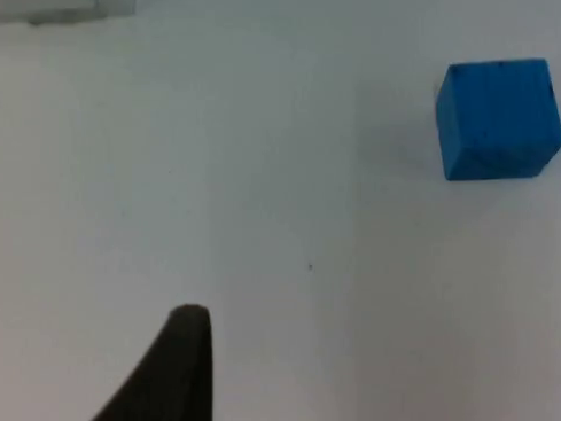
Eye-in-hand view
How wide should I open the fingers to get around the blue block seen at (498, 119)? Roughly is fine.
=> Close to 6 cm.
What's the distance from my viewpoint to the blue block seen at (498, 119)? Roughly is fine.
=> Its depth is about 35 cm.
